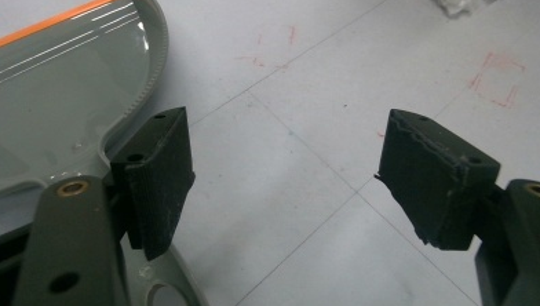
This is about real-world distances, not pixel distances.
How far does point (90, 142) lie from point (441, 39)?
24.7 centimetres

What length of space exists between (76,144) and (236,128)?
93 millimetres

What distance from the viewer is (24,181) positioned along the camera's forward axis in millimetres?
147

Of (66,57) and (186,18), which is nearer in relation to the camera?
(66,57)

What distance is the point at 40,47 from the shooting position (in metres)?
0.204

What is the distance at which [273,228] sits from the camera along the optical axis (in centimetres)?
15.0

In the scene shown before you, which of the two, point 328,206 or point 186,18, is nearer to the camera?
point 328,206

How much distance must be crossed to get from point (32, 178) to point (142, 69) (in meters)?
0.092

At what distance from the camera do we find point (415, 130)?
3.55 inches

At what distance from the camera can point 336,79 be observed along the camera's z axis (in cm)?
19.9

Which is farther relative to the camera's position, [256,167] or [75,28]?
[75,28]

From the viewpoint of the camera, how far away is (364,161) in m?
0.169

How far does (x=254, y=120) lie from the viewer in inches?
7.16

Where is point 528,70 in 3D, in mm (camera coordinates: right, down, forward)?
(177, -56, 205)

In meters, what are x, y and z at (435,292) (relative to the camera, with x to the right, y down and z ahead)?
(0.076, 0.064, 0.136)

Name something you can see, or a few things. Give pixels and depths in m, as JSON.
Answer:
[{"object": "grey dustpan", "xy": [51, 108], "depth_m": 0.183}]

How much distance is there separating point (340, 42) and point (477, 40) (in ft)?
0.331

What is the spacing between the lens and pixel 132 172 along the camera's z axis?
0.072m
